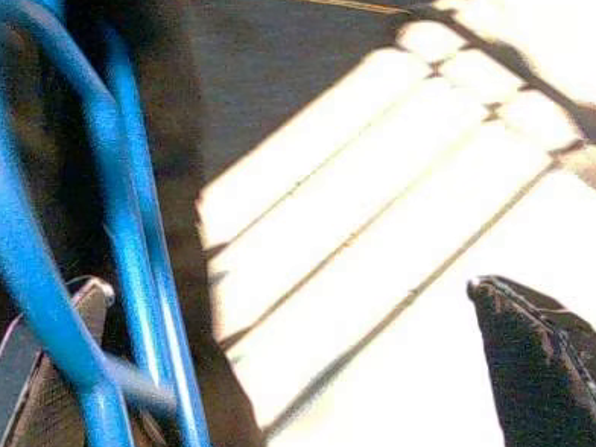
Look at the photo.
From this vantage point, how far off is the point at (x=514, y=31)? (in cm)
110.1 centimetres
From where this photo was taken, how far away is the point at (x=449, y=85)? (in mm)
1063 millimetres
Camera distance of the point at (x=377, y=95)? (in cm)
106.1 centimetres
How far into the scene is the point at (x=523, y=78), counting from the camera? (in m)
1.066 metres
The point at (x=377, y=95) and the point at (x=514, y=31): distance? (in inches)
10.5 inches
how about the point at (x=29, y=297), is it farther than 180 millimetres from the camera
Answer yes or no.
no
